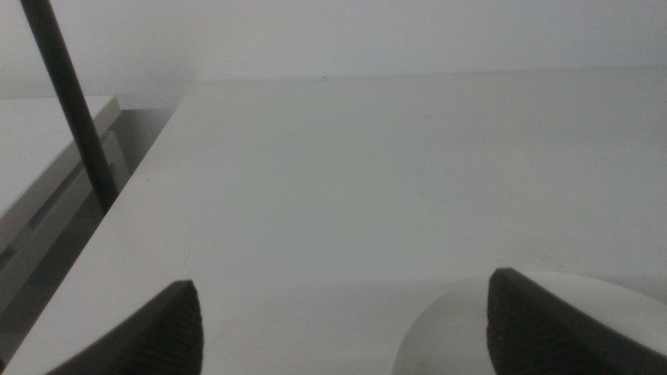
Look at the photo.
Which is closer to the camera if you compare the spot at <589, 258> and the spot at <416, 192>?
the spot at <589, 258>

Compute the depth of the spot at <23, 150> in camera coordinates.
482 mm

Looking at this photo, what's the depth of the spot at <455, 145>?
456 mm

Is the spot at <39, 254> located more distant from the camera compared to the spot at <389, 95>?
nope

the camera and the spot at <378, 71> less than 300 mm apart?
nope

